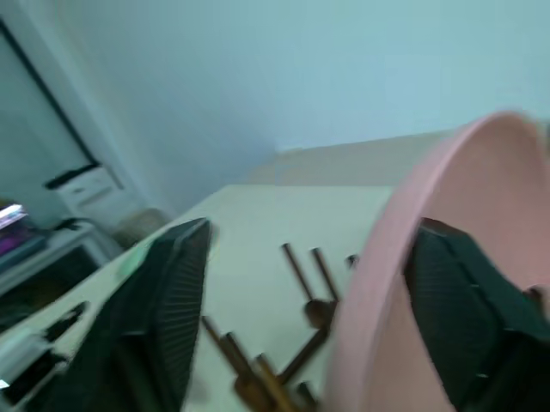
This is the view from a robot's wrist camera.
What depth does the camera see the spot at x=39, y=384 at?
24.1 cm.
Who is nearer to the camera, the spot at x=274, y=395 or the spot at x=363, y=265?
The spot at x=363, y=265.
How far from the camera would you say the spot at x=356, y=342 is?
7.8 cm.
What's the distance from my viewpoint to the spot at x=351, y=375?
7.5 cm.
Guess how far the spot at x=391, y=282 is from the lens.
7.9 cm.
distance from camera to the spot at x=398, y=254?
8.2 cm.
